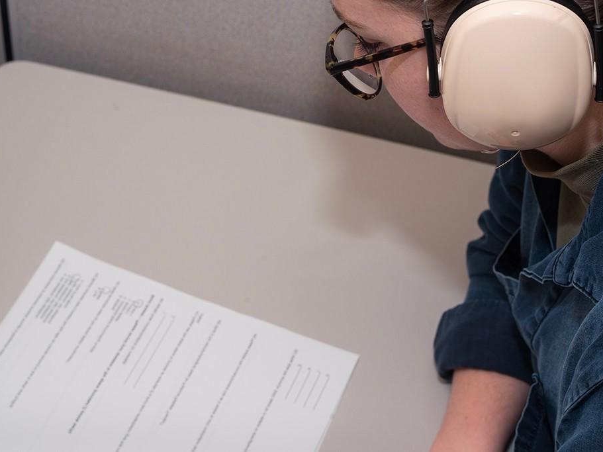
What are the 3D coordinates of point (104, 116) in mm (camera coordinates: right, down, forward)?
(-262, -145, 1043)

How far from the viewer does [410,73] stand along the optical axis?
63 centimetres

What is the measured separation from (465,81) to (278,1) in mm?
451

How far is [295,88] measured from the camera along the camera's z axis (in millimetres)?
1051

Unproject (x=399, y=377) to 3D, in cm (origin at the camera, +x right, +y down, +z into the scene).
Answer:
(10, 16, 81)

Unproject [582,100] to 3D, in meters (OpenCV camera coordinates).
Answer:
(0.19, -0.09, 0.55)

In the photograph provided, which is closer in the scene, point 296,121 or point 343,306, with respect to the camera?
point 343,306

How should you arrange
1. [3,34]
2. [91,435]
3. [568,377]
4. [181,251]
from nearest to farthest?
[568,377]
[91,435]
[181,251]
[3,34]

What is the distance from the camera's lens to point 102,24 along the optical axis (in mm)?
1055

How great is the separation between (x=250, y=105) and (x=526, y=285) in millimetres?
504

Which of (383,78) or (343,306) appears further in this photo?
(343,306)

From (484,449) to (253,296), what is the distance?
29 centimetres

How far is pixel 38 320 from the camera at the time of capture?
0.82 m

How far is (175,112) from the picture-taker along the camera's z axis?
1052 millimetres

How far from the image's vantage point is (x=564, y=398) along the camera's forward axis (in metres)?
0.62

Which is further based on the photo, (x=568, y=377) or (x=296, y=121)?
(x=296, y=121)

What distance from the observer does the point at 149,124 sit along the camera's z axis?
1039 millimetres

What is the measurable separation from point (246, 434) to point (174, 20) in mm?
554

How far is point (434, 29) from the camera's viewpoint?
59 cm

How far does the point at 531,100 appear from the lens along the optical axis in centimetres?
54

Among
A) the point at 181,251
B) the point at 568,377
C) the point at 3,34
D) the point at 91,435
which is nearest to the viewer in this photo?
the point at 568,377

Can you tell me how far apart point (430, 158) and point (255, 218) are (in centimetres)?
25

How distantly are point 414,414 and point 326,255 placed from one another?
0.22 m
